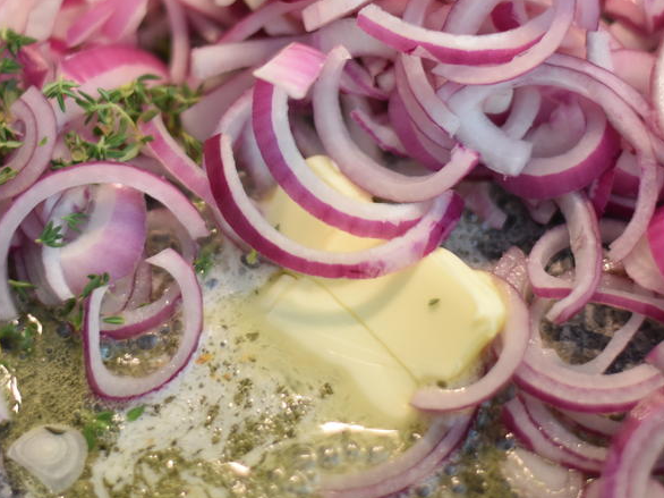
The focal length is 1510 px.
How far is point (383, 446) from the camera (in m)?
0.29
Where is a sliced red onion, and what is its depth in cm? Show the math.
Location: (304, 254)
Opposite edges: (211, 194), (426, 254)
Size in pixels = √((426 - 211)² + (254 - 194)²) = 223 px
Actual size ≈ 4.5 cm
Depth = focal length × actual size / size in pixels = 1510 × 4.5 / 223 = 30.5 cm
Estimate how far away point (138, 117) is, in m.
0.32
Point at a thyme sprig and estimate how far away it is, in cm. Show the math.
Location: (121, 117)
Opposite edges: (60, 110), (195, 103)
Size in pixels = √((195 - 60)² + (110 - 103)²) = 135 px
Actual size ≈ 2.8 cm
Depth = focal length × actual size / size in pixels = 1510 × 2.8 / 135 = 31.3 cm
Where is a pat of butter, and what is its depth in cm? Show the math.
Location: (375, 317)
Opposite edges: (264, 211), (468, 371)
Size in pixels = √((468 - 264)² + (371 - 211)²) = 259 px
Actual size ≈ 5.1 cm
Depth = focal length × actual size / size in pixels = 1510 × 5.1 / 259 = 29.7 cm
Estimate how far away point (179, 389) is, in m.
0.30
